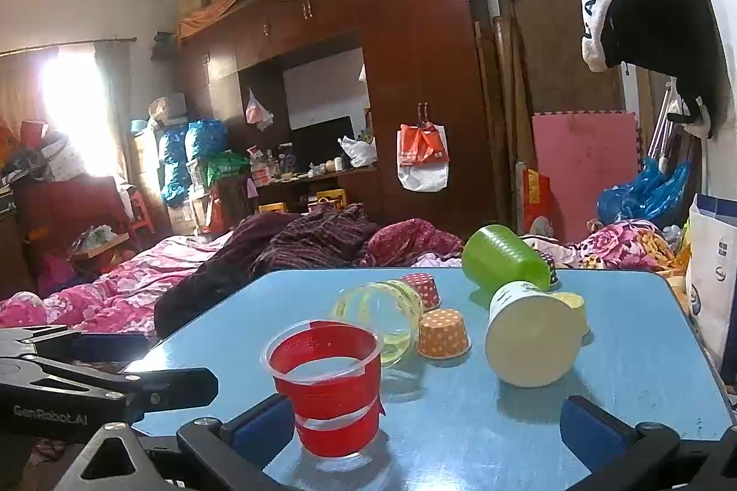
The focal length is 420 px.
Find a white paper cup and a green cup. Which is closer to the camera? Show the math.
White paper cup: at (532, 337), depth ≈ 27.3 cm
Green cup: at (504, 259), depth ≈ 39.0 cm
Comparison: 27.3 < 39.0
Answer: white paper cup
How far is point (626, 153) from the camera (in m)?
2.363
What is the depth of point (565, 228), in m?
2.642
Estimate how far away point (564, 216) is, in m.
2.618
